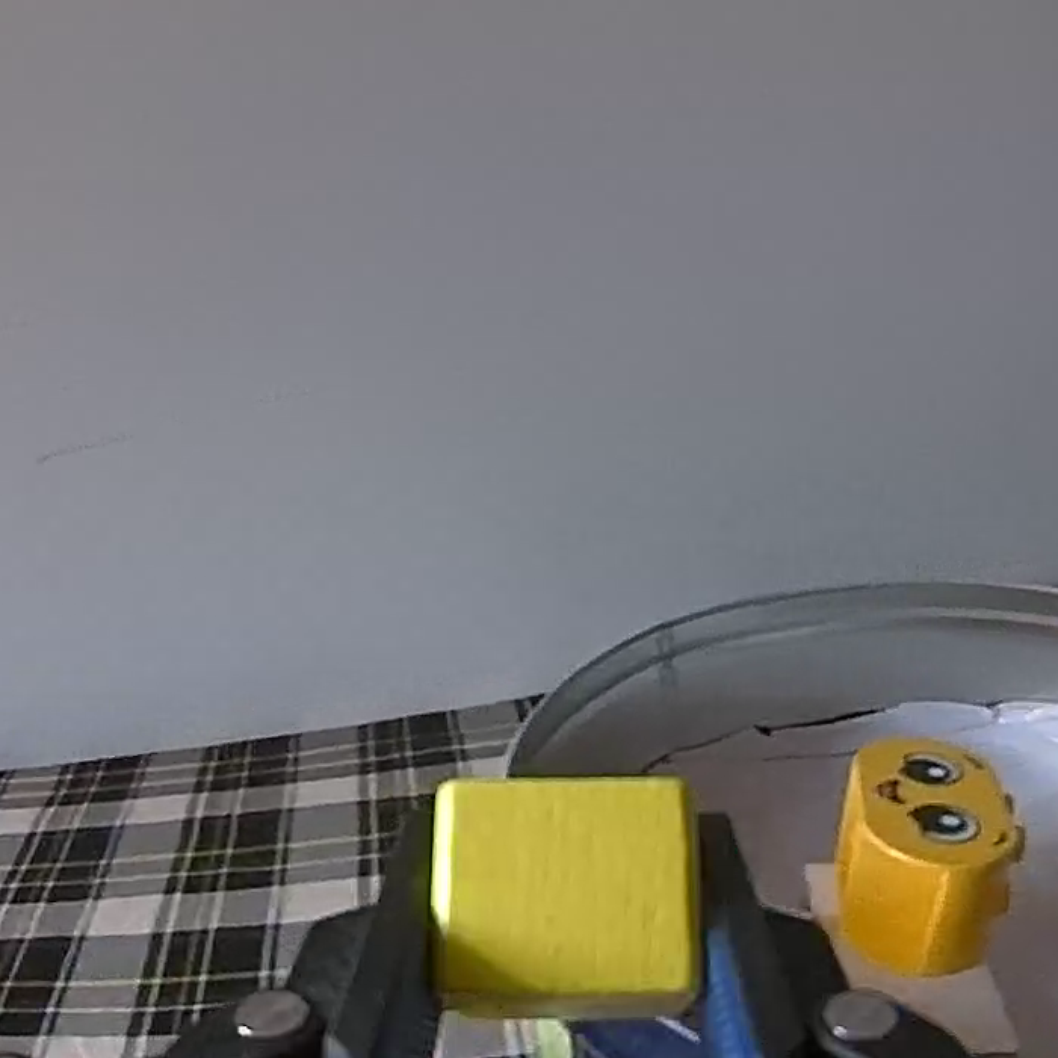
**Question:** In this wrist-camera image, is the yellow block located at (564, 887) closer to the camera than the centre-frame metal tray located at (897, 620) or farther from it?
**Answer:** closer

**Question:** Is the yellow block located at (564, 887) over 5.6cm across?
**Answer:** nope

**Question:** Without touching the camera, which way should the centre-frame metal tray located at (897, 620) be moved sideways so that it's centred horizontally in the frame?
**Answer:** left

